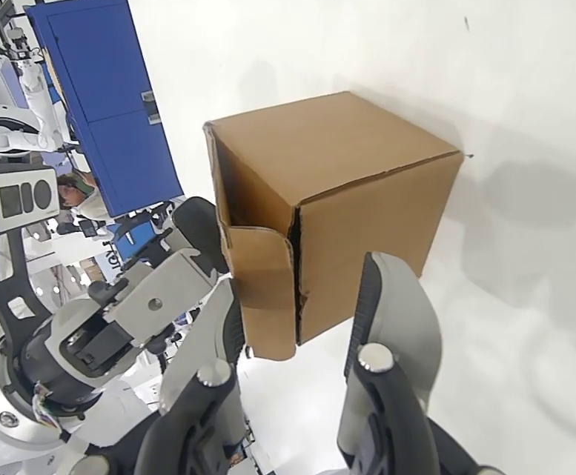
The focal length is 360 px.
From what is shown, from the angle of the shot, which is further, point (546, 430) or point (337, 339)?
point (337, 339)

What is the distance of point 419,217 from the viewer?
0.523 feet

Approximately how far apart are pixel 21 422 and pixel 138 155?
1.090 meters

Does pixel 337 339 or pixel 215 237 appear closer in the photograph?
pixel 215 237

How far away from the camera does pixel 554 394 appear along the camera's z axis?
151 millimetres

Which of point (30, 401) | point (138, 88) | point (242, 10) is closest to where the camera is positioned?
point (30, 401)

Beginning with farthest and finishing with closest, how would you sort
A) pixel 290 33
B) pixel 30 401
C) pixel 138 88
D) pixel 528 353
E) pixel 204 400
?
pixel 138 88 → pixel 290 33 → pixel 30 401 → pixel 528 353 → pixel 204 400

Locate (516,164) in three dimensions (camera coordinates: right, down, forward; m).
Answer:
(0.085, -0.027, 0.137)

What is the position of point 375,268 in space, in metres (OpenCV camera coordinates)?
(0.026, 0.009, 0.105)

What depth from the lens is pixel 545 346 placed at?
148 millimetres

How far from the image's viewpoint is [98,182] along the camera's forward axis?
1.138 m

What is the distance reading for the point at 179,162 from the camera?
0.573 meters

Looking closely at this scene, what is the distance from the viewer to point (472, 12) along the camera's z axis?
13.4 centimetres

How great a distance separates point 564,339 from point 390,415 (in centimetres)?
11.6

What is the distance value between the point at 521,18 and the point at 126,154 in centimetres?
118.2

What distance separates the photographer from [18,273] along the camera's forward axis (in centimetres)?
21.4

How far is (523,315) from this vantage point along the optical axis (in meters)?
0.153

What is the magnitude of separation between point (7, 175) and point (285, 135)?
152mm

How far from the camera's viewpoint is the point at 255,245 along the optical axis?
0.385 feet

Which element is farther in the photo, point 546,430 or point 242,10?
point 242,10

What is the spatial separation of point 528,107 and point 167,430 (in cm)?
14.9

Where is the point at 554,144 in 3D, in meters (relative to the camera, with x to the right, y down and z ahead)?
(0.090, -0.031, 0.124)
